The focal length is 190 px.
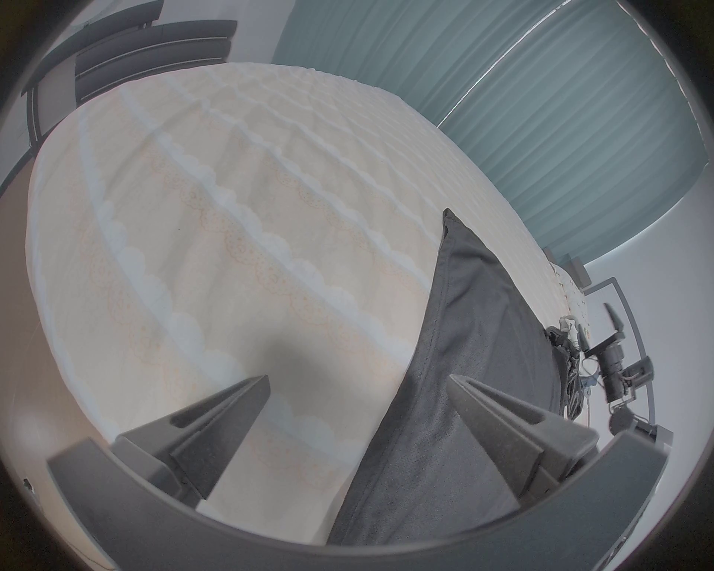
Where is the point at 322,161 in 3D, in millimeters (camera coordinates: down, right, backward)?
(-133, -36, -184)

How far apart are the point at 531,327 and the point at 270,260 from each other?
0.43 meters

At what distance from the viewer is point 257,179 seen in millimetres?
135

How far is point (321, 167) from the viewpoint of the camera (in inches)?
7.03

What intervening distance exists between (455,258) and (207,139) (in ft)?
0.98

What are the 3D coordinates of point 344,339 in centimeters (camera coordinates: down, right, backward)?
(3.4, -0.7, -11.9)

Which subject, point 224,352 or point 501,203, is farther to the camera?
point 501,203

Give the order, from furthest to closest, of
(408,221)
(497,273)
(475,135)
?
(475,135) → (497,273) → (408,221)

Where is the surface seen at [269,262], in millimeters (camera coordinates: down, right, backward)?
(-15, -55, -116)

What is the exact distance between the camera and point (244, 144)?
0.468ft

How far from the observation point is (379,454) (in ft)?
0.30

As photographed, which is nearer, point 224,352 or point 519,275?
point 224,352

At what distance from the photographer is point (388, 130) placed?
343 millimetres

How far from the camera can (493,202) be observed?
0.58m

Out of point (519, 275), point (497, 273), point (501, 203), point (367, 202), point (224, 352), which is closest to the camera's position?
point (224, 352)

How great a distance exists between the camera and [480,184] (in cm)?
59.4

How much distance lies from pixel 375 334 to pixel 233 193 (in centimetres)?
14.7

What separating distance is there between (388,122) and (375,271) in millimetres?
450

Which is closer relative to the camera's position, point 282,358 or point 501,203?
point 282,358

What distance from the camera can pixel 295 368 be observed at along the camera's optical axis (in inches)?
3.87

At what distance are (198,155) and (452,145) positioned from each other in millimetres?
1041

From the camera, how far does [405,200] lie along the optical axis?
22.8cm

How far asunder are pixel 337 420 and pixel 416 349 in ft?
0.25
